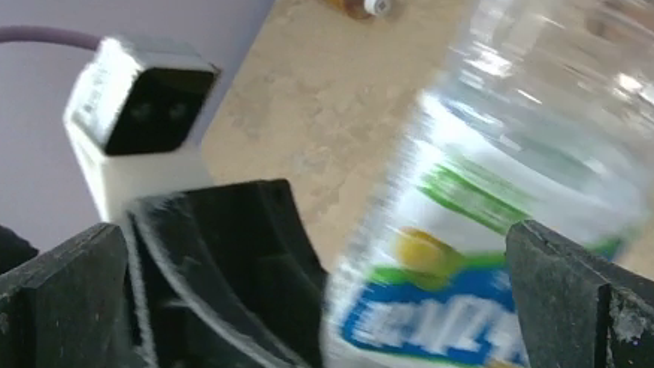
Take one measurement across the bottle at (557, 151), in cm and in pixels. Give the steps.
Real size ≈ 5.8 cm
Edges: (444, 68), (647, 218)
Size in the image = √((647 − 444)² + (218 − 68)²) = 252 px
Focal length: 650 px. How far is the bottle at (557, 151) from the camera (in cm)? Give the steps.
Depth = focal length × real size ÷ size in the image = 650 × 5.8 ÷ 252 = 15.0 cm
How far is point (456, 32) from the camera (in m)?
0.78
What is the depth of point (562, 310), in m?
0.12
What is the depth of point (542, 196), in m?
0.15
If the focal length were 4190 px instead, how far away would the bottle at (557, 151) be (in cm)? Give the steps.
Depth = focal length × real size ÷ size in the image = 4190 × 5.8 ÷ 252 = 96.4 cm
